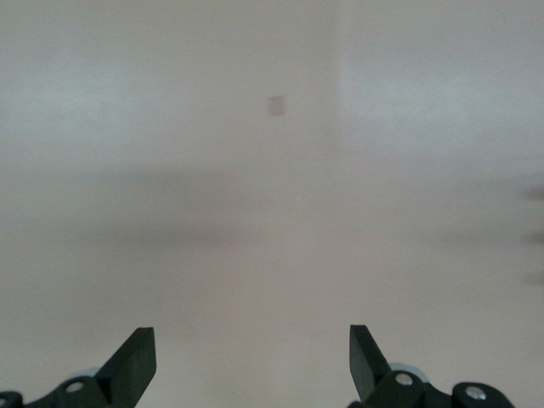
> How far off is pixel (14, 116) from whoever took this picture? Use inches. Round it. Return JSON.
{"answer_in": 21}
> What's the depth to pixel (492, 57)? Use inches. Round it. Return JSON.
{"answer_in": 19}
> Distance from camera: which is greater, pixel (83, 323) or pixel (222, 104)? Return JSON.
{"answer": "pixel (83, 323)"}
